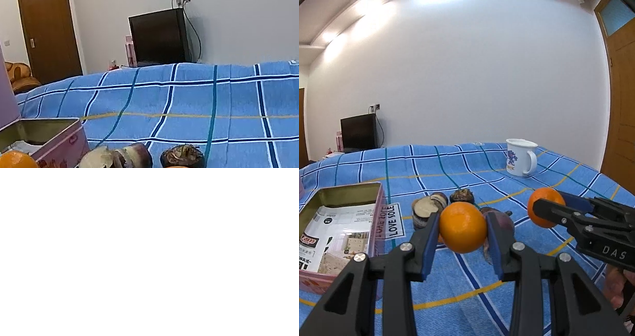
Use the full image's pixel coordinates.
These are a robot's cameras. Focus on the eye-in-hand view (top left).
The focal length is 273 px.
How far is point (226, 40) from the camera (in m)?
1.725
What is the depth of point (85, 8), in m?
3.638
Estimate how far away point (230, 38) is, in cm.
169.0
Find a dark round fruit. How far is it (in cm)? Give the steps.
Location: (183, 158)
Edges: (161, 154), (206, 159)
Size in the image = √((206 − 161)² + (159 − 154)²) = 45 px
Physical size ≈ 4.7 cm
Distance from the camera = focal length × physical size / size in the image = 273 × 4.7 / 45 = 28.5 cm
